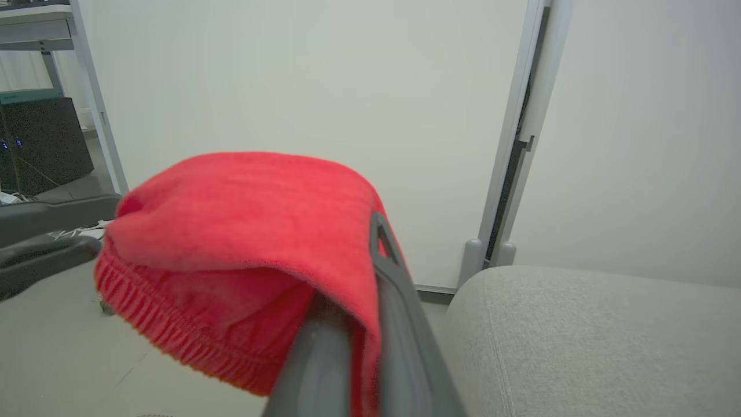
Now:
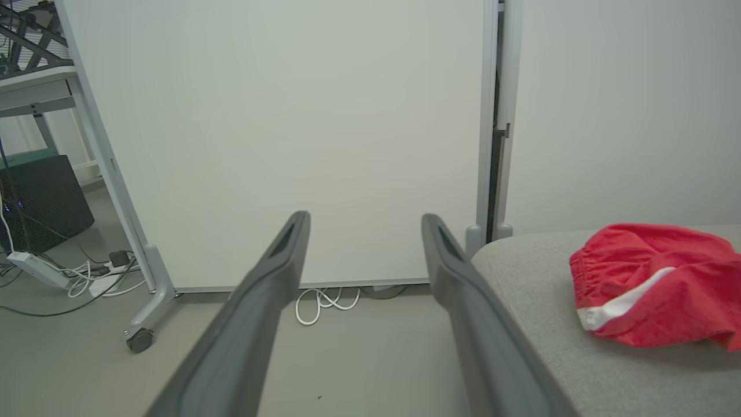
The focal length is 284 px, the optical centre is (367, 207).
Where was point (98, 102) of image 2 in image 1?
[91, 48]
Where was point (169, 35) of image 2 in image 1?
out of view
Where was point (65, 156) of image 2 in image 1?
[69, 99]
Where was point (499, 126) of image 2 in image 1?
[522, 136]
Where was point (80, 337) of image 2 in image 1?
[55, 290]
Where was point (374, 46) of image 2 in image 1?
[397, 25]
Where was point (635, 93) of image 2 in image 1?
[679, 123]
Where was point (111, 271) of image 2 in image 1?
[99, 224]
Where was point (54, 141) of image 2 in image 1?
[61, 82]
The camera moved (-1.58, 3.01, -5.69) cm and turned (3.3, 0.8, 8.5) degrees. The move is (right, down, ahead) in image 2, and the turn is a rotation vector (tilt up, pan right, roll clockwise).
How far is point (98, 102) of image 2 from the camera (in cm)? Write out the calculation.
Match in image 1: (91, 48)
Lens distortion: too large to triangulate
Estimated depth ≈ 69.8 cm
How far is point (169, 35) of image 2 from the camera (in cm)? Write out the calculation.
Match in image 1: out of view, so can't triangulate
Estimated depth ≈ 62.9 cm
